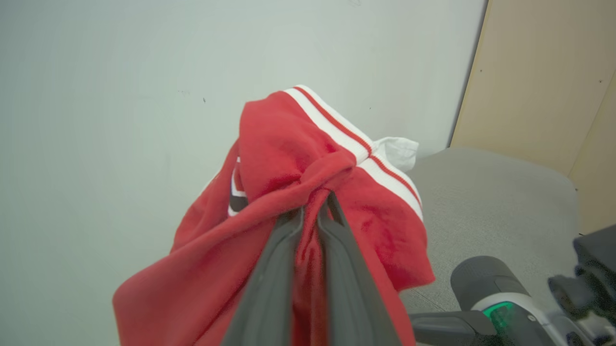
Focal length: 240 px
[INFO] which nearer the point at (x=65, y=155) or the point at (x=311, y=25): the point at (x=65, y=155)
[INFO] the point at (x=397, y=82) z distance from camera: 88.3 cm
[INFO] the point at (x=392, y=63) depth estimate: 82.2 cm
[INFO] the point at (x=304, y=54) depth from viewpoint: 57.4 cm
